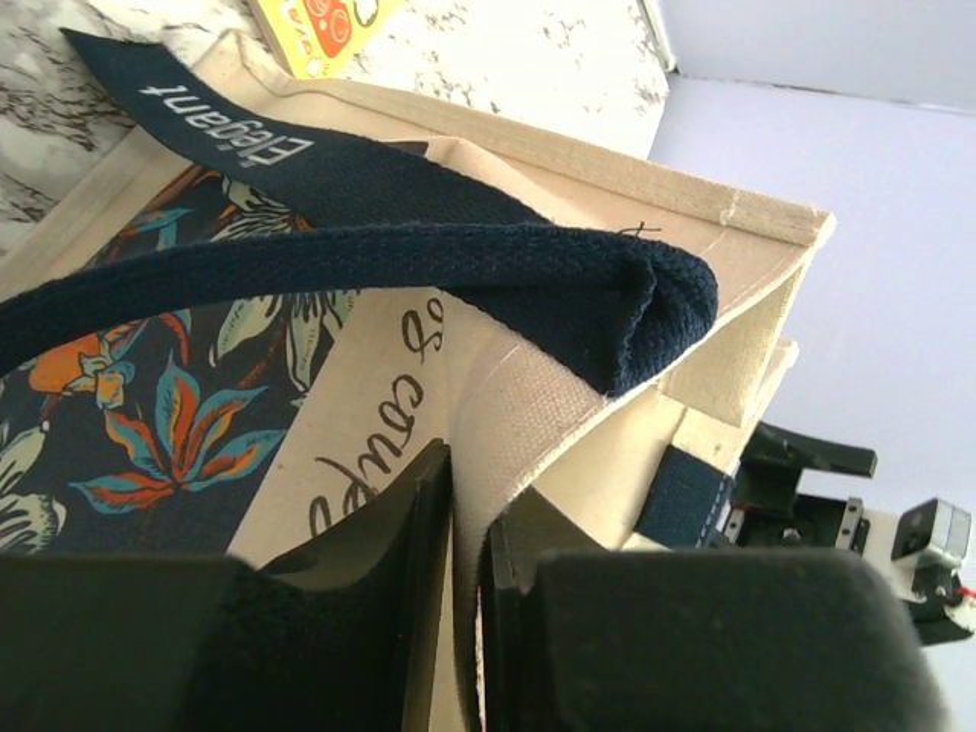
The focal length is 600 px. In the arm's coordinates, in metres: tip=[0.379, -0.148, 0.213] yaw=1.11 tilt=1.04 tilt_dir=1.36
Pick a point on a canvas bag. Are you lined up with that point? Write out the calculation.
Canvas bag: pixel (504, 415)
Where the gripper would land if it went straight down: (41, 267)
Error right in the picture ≈ -0.020 m (measured parallel to the ground, though from here the point appears right of the landing spot)
Error up in the picture ≈ 0.036 m (measured parallel to the ground, though from here the point appears below the landing spot)
Picture right, in the arm's axes = (cos(yaw), sin(yaw)) = (cos(1.11), sin(1.11)) = (0.445, 0.896)
Picture up, in the arm's axes = (-sin(yaw), cos(yaw)) = (-0.896, 0.445)
Move = error right · picture right + error up · picture up = -0.020 · (0.445, 0.896) + 0.036 · (-0.896, 0.445) = (-0.041, -0.002) m
New position = tip + move = (0.379, -0.148) + (-0.041, -0.002) = (0.338, -0.150) m
Distance to move = √((-0.041)² + (-0.002)²) = 0.041 m
Lined up (within 0.02 m)? 0.041 ≥ 0.02, so no
